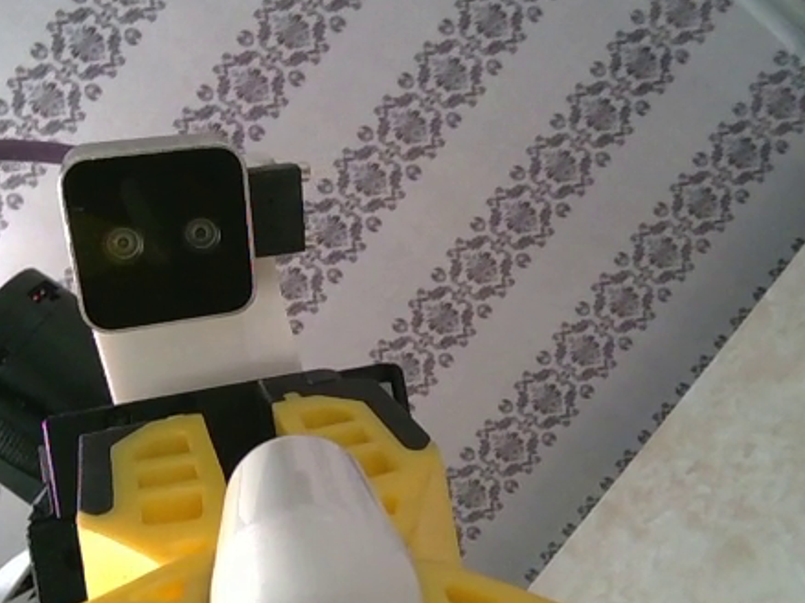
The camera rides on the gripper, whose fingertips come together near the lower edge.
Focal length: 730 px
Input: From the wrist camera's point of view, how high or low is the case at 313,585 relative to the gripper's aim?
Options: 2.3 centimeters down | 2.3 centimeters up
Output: 2.3 centimeters up
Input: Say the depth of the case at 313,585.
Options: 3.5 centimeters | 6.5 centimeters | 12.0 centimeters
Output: 6.5 centimeters
